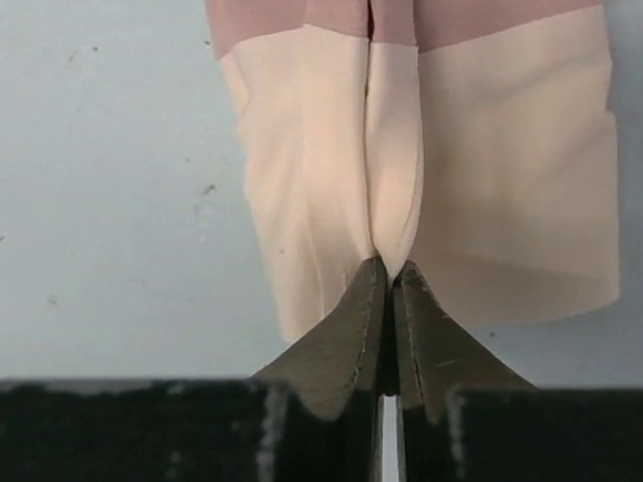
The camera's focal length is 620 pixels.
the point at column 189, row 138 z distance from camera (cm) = 17.6
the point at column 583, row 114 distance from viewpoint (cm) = 14.8
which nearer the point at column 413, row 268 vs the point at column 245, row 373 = point at column 413, row 268
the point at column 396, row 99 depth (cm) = 15.6
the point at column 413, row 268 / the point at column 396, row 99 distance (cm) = 4.7
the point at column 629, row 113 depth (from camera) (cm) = 14.3
